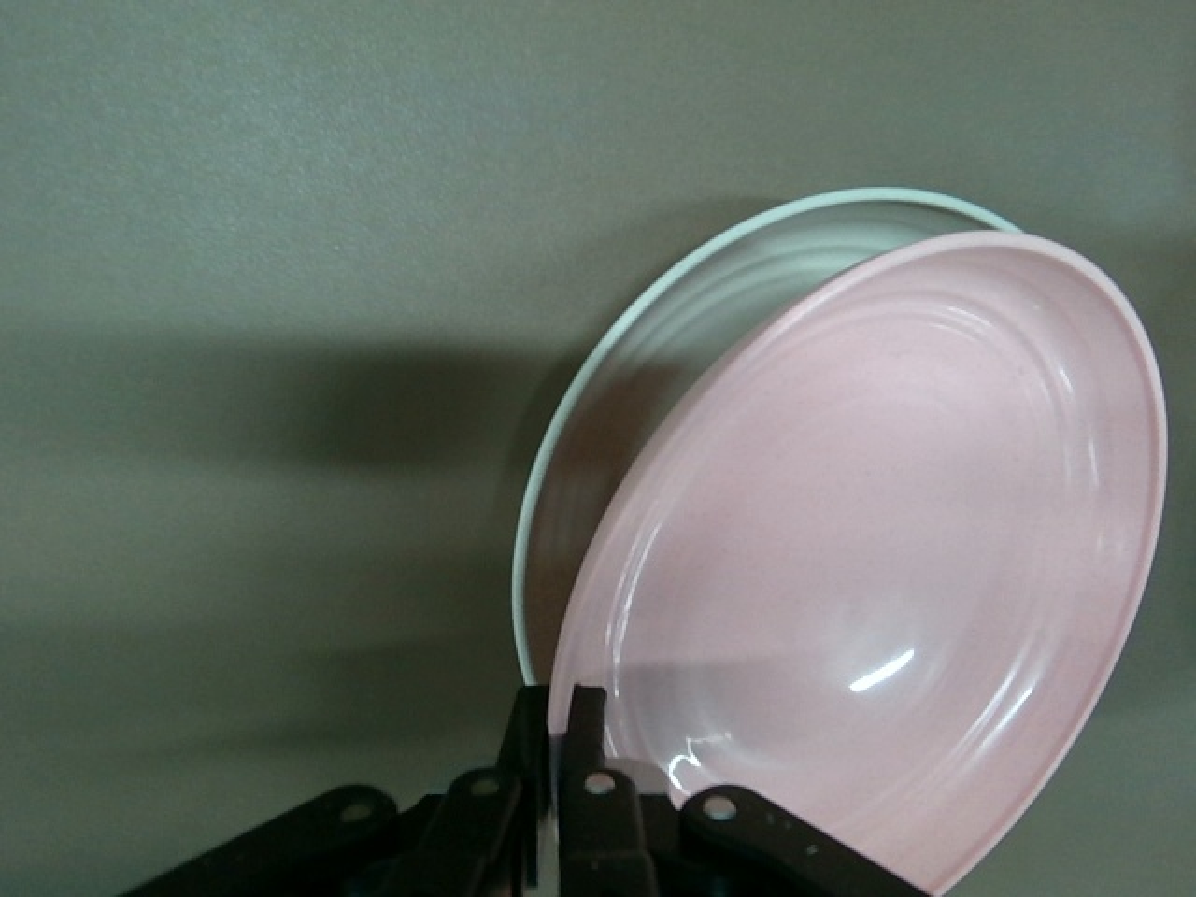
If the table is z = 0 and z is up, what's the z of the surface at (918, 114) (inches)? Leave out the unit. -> 0
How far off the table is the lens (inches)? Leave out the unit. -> 7
